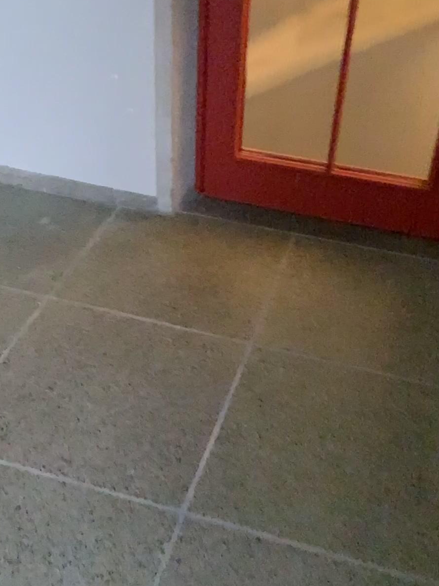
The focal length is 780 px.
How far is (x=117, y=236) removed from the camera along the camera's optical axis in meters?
3.02

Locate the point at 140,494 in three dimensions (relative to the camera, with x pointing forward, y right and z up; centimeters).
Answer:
(209, -21, -53)

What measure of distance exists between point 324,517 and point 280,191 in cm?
146

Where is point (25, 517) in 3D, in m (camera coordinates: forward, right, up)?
(2.02, -0.49, -0.57)

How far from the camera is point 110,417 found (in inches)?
90.4

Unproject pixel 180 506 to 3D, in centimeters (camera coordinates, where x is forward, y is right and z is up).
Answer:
(206, -10, -55)

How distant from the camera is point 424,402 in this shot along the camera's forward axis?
2380 mm

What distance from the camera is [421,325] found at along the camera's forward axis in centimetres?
266

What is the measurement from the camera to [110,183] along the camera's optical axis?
10.4 ft

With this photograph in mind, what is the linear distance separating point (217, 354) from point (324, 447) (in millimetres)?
480

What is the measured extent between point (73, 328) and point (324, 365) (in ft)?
2.72

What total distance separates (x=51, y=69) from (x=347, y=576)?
2068 millimetres

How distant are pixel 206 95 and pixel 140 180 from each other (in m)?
0.43

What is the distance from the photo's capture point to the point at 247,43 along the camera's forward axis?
285 centimetres

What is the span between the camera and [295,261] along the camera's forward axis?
2935 millimetres

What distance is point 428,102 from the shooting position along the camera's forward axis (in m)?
2.97

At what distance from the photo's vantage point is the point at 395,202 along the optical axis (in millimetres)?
3013

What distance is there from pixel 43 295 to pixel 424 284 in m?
1.36
